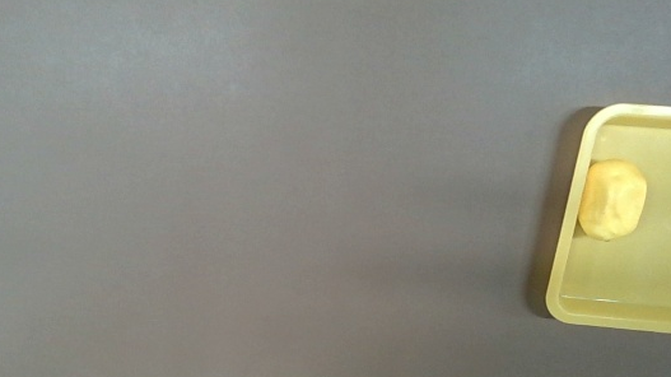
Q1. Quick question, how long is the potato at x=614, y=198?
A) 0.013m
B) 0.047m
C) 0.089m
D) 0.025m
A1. C

